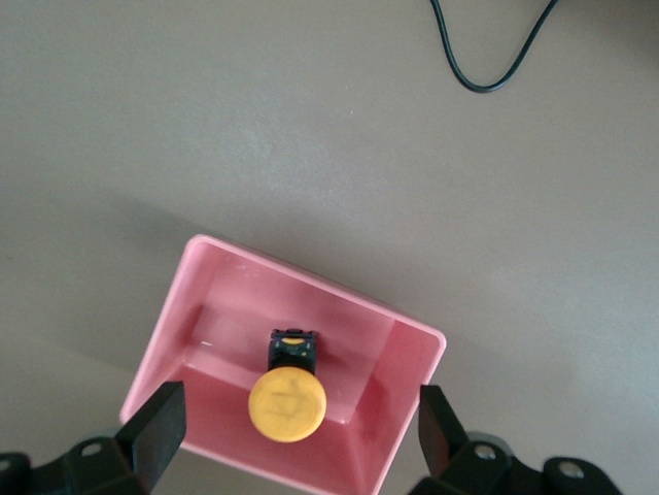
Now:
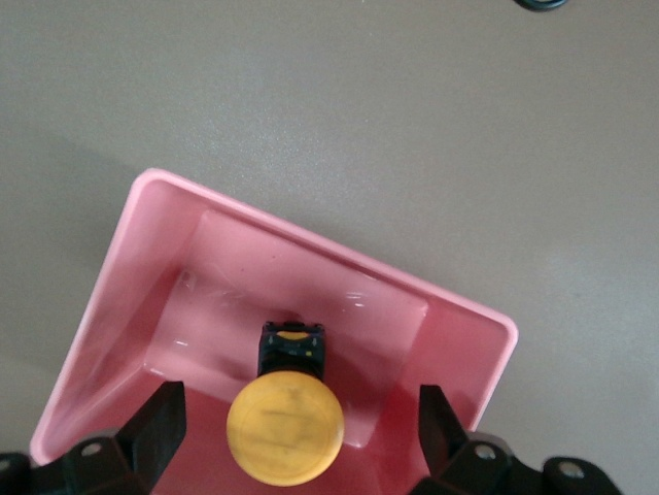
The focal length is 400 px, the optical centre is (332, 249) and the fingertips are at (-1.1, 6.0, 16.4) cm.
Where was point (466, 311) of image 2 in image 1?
[414, 327]
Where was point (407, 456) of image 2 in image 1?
[376, 428]
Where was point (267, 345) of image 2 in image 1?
[274, 348]
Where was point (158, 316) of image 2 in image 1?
[193, 325]
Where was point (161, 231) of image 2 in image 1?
[201, 271]
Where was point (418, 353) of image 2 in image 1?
[385, 354]
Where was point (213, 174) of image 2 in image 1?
[234, 219]
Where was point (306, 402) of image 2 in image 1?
[301, 387]
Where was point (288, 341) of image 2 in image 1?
[290, 345]
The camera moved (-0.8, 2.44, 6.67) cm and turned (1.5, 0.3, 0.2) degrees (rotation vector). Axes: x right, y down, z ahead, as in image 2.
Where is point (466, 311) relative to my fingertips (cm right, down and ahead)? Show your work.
Match in image 1: (414, 327)
Lens distortion: small
With the camera's turn undone = (414, 327) rotated by (-1.5, -0.3, -0.2) degrees = (413, 338)
Shift in x = 413 - 466 = -53 px
Pixels from centre = 413 - 332 = 81 px
Depth = (focal length · move right - pixels from centre · move ahead) / shift = (400 · (-0.8) - 81 · 6.67) / (-53) = (-320 - 540.27) / (-53) = -860.27 / (-53) = 16.2 cm
Right of the camera = (x - centre x) · depth / focal length = (466 - 332) · 16.2 / 400 = 5.4 cm
Down from the camera = (y - centre y) · depth / focal length = (311 - 249) · 16.2 / 400 = 2.5 cm
From the fingertips = (right, down, depth) - fingertips = (5.4, 2.5, 16.2) - (-1.1, 6.0, 16.4) = (6.5, -3.5, -0.2) cm
Is that point where the fingertips would close? no
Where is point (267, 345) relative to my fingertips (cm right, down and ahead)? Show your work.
Match in image 1: (274, 348)
Lens distortion: small
With the camera's turn undone = (274, 348) rotated by (-1.5, -0.3, -0.2) degrees = (272, 359)
Shift in y = 359 - 345 = 14 px
Pixels from centre = 359 - 249 = 110 px
Depth = (focal length · move down - pixels from centre · move ahead) / shift = (400 · 2.44 - 110 · 6.67) / 14 = (976 - 733.7) / 14 = 242.3 / 14 = 17.3 cm
Right of the camera = (x - centre x) · depth / focal length = (267 - 332) · 17.3 / 400 = -2.8 cm
Down from the camera = (y - centre y) · depth / focal length = (345 - 249) · 17.3 / 400 = 4.2 cm
From the fingertips = (right, down, depth) - fingertips = (-2.8, 4.2, 17.3) - (-1.1, 6.0, 16.4) = (-1.7, -1.8, 0.9) cm
Is that point where the fingertips would close? maybe
